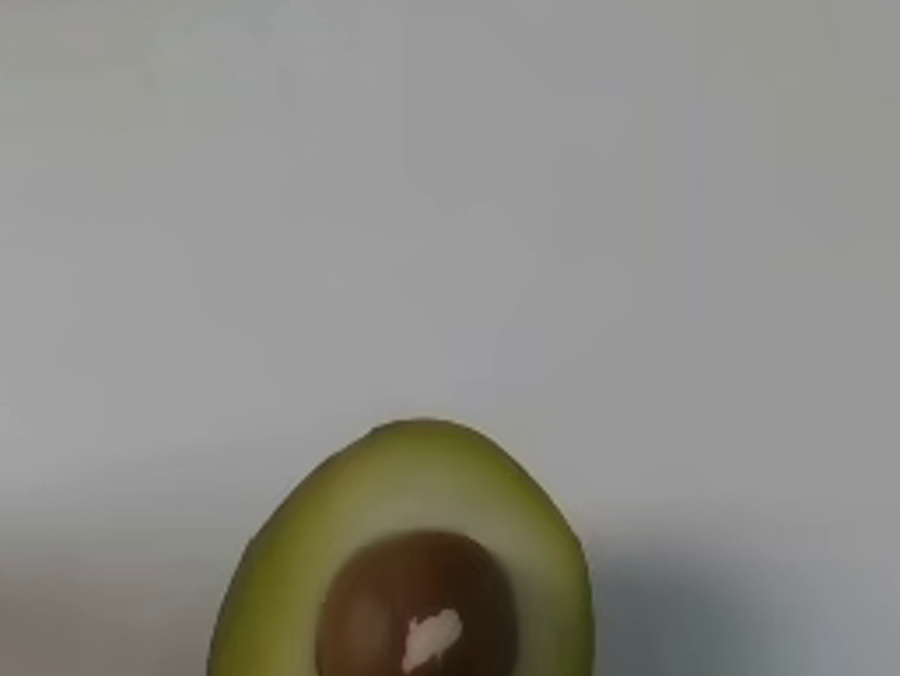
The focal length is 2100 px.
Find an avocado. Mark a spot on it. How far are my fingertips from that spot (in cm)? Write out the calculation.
Where the fingertips would meet: pixel (625, 599), depth: about 12.0 cm
Avocado: pixel (404, 628), depth: about 34.8 cm
Forward = object depth - fingertip depth = 34.8 - 12.0 = 22.8 cm
Right of the fingertips: about -2.7 cm
Down from the fingertips: about 6.3 cm
Distance = sqrt(forward^2 + right^2 + down^2) = sqrt(22.8^2 + (-2.7)^2 + 6.3^2) = 23.8 cm
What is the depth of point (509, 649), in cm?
35.7
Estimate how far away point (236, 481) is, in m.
0.421
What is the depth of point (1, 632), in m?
0.402
